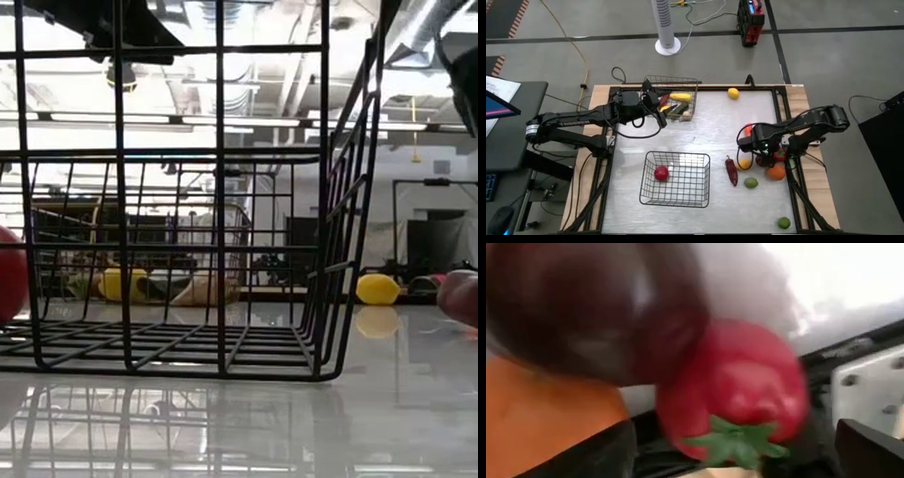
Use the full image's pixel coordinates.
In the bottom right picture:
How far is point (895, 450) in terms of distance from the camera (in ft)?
0.25

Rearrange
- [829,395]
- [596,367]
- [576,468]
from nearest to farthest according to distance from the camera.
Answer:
[576,468] < [596,367] < [829,395]

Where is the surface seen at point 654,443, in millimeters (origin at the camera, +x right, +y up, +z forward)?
(-28, -57, 208)

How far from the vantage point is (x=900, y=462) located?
7.2 centimetres

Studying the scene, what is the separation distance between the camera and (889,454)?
2.98 inches

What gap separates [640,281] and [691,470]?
0.646 feet

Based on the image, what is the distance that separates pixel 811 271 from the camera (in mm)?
149

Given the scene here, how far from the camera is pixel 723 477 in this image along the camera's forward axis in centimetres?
29.3

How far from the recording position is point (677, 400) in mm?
122

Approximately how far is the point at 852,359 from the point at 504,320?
0.18 m

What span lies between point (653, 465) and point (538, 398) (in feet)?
0.44

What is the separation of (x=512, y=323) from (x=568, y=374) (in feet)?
0.07

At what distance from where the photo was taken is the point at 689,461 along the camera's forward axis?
0.771 ft

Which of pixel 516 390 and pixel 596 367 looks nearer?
pixel 596 367

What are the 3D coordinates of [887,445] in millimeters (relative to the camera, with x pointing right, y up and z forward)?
(53, -23, 79)

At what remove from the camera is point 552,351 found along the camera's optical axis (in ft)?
0.28

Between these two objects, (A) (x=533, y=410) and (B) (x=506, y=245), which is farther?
(A) (x=533, y=410)
